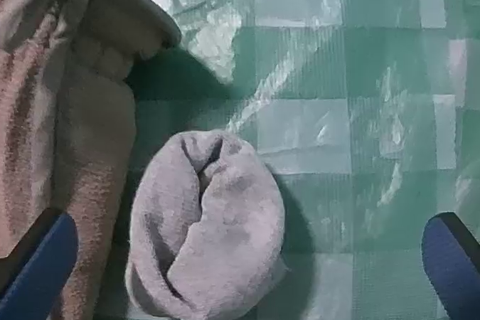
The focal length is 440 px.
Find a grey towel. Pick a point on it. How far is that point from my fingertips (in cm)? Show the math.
Where the fingertips would meet: pixel (252, 217), depth ≈ 12.9 cm
Grey towel: pixel (205, 237), depth ≈ 12.5 cm
Forward = object depth - fingertip depth = 12.5 - 12.9 = -0.4 cm
Right of the fingertips ≈ -1.4 cm
Down from the fingertips ≈ 0.5 cm
Distance = sqrt(forward^2 + right^2 + down^2) = sqrt((-0.4)^2 + (-1.4)^2 + 0.5^2) = 1.5 cm
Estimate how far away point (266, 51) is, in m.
0.174
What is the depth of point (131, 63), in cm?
15.0
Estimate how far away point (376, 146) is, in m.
0.163
